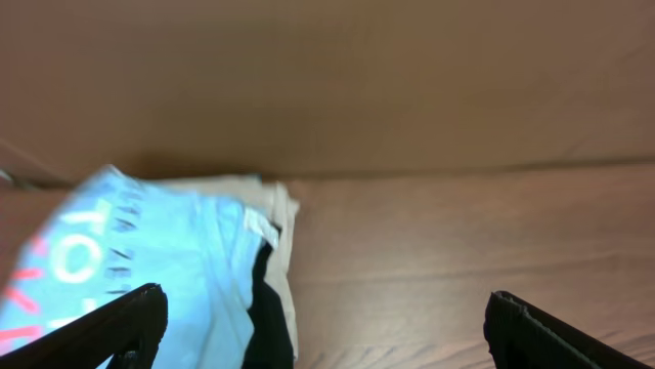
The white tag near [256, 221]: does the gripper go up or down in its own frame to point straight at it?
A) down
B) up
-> A
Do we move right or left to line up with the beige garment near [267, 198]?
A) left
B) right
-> A
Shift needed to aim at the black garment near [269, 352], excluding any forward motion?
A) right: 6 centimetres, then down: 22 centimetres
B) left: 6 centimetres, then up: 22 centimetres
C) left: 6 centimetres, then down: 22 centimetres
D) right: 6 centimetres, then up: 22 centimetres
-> C
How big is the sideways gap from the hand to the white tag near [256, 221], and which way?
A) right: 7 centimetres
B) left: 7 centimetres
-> B
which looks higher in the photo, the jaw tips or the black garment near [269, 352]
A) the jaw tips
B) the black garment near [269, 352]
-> A
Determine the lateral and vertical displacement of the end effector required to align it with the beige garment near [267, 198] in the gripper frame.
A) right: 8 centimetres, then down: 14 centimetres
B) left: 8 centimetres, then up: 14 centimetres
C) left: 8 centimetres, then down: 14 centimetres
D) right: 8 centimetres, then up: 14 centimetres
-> C
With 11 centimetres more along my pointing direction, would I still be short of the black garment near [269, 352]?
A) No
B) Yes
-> B
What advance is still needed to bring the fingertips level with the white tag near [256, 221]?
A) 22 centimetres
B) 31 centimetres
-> A
